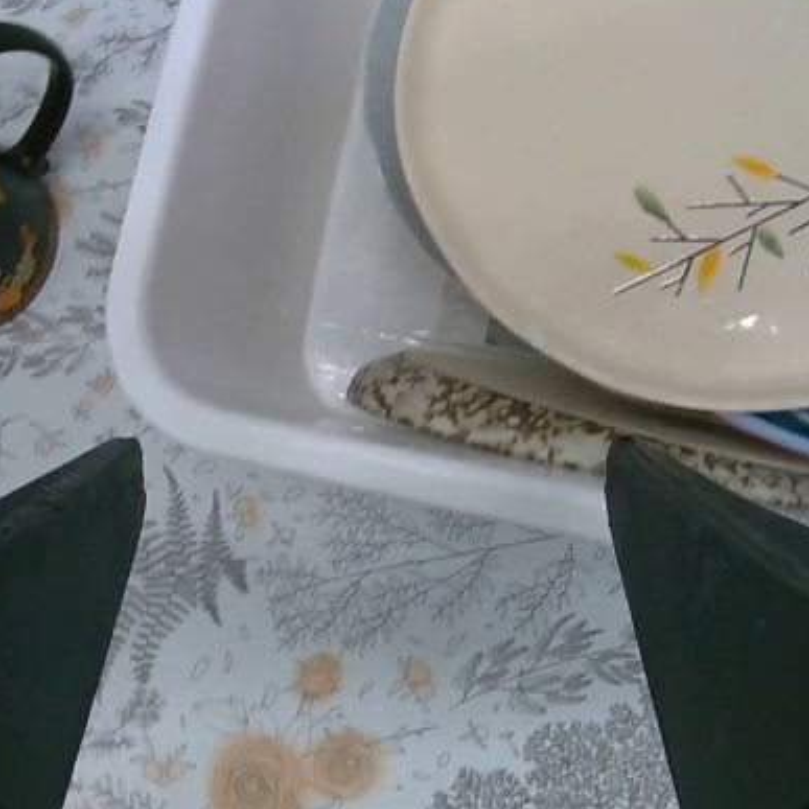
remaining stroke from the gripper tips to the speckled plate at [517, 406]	66mm
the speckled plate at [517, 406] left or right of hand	right
